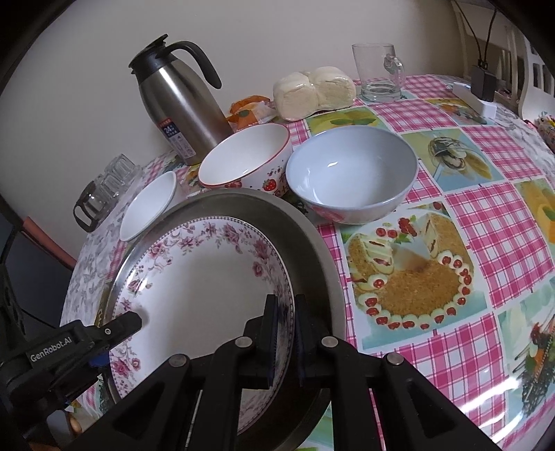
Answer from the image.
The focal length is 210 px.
Farther one, the round steel tray at column 308, row 243 or the pink-flowered white plate at column 207, row 273?
Answer:
The pink-flowered white plate
whats closer to the camera the orange packet at column 250, row 111 or the steel thermos jug at column 180, row 101
Answer:
The steel thermos jug
What is the depth value of the strawberry bowl at column 246, row 160?
Answer:
25.9 cm
Please report the distance between the lens and the white MAX bowl at column 149, row 205.
Answer:
28.3 cm
What's the camera-distance offset of pixel column 341, row 243 beyond pixel column 231, row 309?
Answer:
3.0 cm
Tell me the distance from the viewpoint to the pale blue bowl at column 350, row 173.
Answer:
19.7 cm
